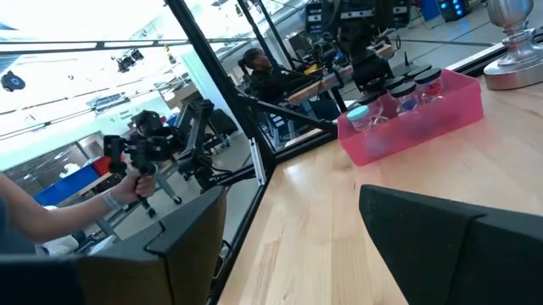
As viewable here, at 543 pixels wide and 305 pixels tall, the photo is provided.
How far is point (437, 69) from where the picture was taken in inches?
20.02

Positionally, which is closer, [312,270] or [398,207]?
[398,207]

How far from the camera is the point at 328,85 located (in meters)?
1.911

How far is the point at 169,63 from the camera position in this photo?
16.722ft

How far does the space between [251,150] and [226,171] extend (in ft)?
0.529

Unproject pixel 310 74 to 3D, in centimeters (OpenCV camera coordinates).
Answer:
(31.3, -60.1, 214.0)

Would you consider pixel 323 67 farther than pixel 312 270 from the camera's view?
Yes

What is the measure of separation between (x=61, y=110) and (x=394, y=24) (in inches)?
206.55

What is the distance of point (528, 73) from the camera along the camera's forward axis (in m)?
0.482

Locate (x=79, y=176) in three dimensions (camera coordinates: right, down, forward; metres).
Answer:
(-2.244, 0.298, 3.222)

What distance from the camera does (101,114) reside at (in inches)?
187.03

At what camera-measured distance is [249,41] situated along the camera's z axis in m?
4.824

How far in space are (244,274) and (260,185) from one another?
0.324 metres

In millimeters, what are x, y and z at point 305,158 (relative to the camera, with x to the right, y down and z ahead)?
(98, 21, 770)

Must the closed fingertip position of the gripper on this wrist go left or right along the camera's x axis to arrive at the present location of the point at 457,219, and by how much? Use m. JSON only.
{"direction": "right", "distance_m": 0.033}

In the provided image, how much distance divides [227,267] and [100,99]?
17.217ft

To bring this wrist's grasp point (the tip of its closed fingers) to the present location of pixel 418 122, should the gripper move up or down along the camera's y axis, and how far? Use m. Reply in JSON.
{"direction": "up", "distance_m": 0.071}

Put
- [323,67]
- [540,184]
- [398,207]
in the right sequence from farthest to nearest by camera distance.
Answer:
[323,67]
[540,184]
[398,207]

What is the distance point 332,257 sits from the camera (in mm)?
370

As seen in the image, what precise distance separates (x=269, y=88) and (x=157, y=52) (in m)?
3.762

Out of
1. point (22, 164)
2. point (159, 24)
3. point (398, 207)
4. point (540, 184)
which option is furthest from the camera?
point (159, 24)

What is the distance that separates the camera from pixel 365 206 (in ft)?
0.336

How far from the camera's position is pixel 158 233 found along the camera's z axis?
0.067 m

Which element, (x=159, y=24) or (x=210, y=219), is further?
(x=159, y=24)

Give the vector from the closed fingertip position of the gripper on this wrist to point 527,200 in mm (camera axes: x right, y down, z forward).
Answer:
(265, 34, 184)

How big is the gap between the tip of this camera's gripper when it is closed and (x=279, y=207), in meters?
0.488

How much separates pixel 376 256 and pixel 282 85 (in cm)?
198.7
